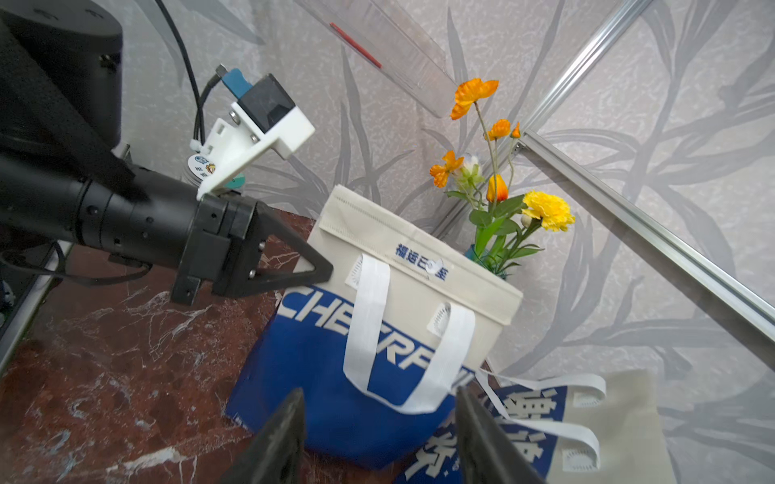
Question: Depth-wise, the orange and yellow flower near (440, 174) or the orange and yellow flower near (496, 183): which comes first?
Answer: the orange and yellow flower near (496, 183)

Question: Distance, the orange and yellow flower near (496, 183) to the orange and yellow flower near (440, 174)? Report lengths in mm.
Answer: approximately 147mm

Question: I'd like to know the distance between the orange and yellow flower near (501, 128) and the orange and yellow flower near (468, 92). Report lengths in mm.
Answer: approximately 119mm

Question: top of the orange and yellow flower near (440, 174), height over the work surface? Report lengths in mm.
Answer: approximately 263mm

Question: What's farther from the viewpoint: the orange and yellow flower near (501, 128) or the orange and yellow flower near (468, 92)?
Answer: the orange and yellow flower near (501, 128)

